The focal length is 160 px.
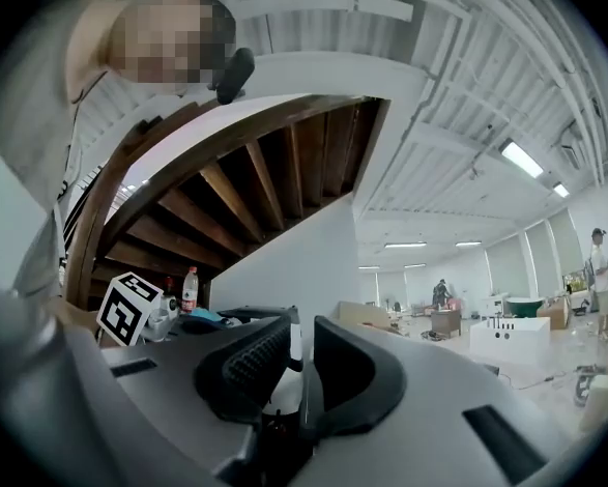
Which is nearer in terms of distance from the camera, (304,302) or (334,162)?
(334,162)

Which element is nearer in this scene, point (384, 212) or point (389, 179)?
point (389, 179)

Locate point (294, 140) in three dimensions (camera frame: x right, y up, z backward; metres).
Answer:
(-0.060, 0.654, -0.888)

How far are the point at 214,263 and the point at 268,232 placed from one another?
69.3 cm

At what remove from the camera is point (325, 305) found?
64.96 inches

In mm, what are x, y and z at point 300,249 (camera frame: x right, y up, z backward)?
(-36, -65, -1798)

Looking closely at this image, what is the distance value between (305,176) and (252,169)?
1.994 ft

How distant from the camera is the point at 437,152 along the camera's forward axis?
130.9 cm

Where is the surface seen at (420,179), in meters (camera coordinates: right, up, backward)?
(1.597, 0.877, -1.781)

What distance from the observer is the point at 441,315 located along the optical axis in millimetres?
3410

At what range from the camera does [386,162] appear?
4.280ft

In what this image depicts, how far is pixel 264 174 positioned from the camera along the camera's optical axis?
3.407ft

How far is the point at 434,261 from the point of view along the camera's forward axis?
427.6 cm

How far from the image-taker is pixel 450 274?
13.740 ft

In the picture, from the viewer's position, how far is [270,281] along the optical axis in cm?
170.4

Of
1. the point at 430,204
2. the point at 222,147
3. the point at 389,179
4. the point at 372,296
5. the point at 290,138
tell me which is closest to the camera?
the point at 222,147

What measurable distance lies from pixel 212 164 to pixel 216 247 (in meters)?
0.855

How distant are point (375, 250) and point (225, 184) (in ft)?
13.066

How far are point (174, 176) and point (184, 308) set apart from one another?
0.617m

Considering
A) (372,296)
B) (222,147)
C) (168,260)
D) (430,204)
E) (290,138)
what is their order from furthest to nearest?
(372,296) → (430,204) → (168,260) → (290,138) → (222,147)

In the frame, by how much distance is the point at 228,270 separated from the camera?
172.1 centimetres

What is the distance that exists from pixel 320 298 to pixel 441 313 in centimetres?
439.8
